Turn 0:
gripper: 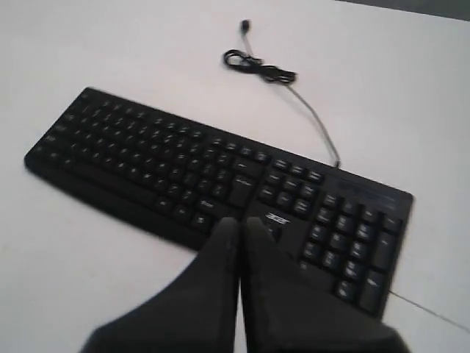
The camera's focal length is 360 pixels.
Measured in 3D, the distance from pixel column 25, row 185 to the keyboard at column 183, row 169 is 8 inches.
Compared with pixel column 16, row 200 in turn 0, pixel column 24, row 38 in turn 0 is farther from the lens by 8 inches.
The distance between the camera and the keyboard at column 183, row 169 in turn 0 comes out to 16 inches.
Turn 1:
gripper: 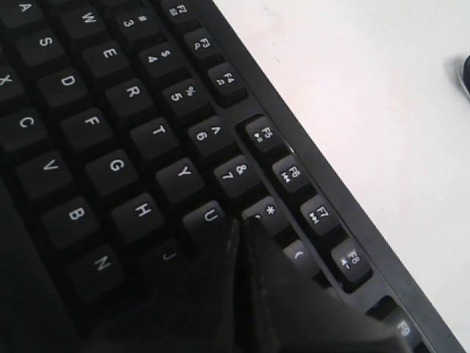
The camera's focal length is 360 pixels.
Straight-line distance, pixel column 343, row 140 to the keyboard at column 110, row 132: 4 inches.
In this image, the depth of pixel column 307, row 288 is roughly 3 inches.
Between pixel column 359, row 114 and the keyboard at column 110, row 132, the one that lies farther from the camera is pixel column 359, row 114.
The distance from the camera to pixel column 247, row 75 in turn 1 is 6 inches.
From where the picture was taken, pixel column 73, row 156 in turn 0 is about 18 inches away.
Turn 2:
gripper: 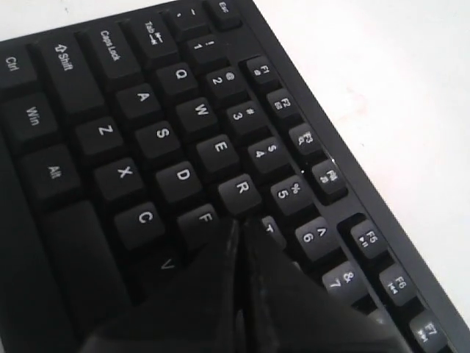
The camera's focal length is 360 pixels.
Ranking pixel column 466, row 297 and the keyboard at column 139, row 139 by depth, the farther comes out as pixel column 466, row 297.
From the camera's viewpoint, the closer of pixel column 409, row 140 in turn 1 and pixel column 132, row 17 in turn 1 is pixel column 132, row 17 in turn 1.
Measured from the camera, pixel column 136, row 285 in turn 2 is 5 inches away.
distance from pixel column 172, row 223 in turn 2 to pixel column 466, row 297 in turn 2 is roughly 6 inches
